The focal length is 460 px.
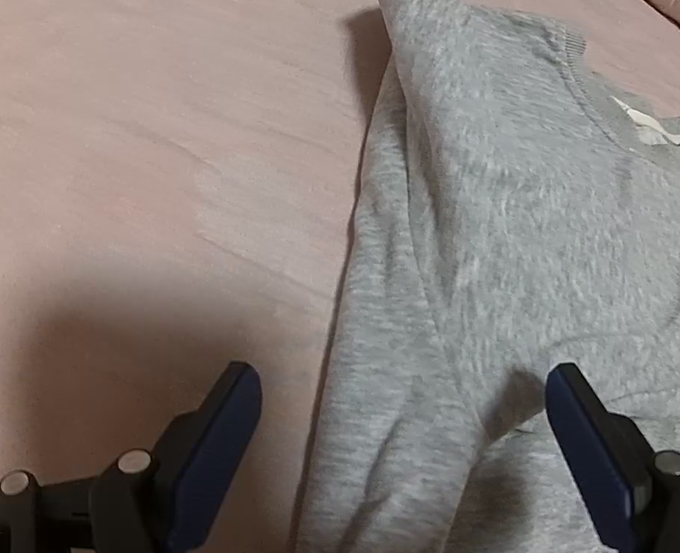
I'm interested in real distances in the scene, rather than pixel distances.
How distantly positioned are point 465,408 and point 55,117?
6.51 inches

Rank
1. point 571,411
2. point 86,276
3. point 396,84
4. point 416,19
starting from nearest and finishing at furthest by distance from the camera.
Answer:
point 571,411, point 86,276, point 416,19, point 396,84

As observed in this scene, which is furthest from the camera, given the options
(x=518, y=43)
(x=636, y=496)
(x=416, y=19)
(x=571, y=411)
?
(x=518, y=43)

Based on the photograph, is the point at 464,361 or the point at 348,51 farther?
the point at 348,51

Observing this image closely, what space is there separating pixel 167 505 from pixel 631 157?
0.265 meters

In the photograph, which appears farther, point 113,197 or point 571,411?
point 113,197

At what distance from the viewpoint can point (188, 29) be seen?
0.166 m

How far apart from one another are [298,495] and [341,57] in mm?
169

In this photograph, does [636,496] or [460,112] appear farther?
[460,112]

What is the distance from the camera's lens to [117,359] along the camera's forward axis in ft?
0.380

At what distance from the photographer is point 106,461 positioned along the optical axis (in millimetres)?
104

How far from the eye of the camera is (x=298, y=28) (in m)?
0.184

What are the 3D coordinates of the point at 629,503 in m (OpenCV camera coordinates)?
(0.049, 0.041, 0.062)

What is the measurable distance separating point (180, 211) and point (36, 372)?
2.62 inches

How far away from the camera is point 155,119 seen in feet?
0.481

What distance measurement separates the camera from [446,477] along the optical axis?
0.356 ft

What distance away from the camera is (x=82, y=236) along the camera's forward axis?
125 millimetres

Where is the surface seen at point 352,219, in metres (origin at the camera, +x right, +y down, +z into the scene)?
(0.004, -0.019, 0.153)

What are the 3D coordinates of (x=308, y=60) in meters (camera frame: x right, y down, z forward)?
(-0.016, -0.090, 0.178)

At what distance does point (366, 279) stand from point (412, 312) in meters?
0.019

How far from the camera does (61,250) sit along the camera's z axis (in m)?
0.121

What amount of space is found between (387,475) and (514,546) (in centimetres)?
5.4

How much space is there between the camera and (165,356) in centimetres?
12.0
